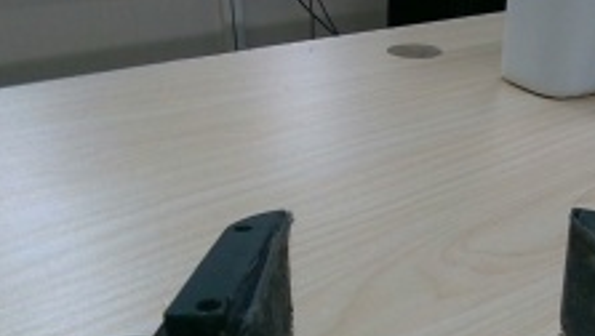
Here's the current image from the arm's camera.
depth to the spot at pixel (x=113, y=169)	31 centimetres.
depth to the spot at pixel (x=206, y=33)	175 centimetres.
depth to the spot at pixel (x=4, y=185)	30 centimetres.
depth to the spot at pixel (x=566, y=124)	35 centimetres.
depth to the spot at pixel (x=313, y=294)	21 centimetres.
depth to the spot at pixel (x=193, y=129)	36 centimetres.
